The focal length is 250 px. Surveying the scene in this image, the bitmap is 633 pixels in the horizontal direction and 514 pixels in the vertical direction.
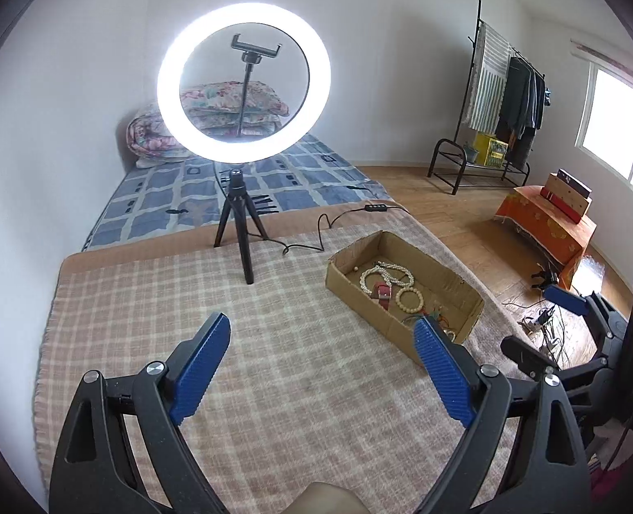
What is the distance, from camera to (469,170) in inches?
84.91

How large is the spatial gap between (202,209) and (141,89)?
1.073 m

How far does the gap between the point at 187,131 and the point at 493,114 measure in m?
2.311

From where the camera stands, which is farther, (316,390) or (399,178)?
(399,178)

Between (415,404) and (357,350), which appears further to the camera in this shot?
(357,350)

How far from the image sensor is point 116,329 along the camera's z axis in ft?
1.077

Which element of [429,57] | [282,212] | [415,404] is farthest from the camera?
[429,57]

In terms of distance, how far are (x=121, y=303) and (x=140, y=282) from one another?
62 mm

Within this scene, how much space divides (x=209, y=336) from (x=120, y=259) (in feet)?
1.772

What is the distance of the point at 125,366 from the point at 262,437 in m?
0.240

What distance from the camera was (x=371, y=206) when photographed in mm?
700

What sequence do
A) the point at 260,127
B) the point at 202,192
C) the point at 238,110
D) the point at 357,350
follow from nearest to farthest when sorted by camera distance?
1. the point at 357,350
2. the point at 202,192
3. the point at 238,110
4. the point at 260,127

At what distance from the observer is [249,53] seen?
252 mm

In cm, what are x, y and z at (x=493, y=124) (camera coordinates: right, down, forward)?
(153.4, -113.8, 156.5)

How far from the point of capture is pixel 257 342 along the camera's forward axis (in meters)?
0.365

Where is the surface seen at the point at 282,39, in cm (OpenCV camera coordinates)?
(-5.0, -30.9, 25.7)

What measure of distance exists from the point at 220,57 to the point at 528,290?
2.136 m

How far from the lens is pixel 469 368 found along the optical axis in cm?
7.3

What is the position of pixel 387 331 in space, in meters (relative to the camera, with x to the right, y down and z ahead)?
(0.112, 0.118, 0.377)

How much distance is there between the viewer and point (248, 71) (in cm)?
27.7

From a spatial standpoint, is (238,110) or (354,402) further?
(238,110)

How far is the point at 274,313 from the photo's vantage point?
16.22 inches

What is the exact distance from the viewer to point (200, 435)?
242 mm
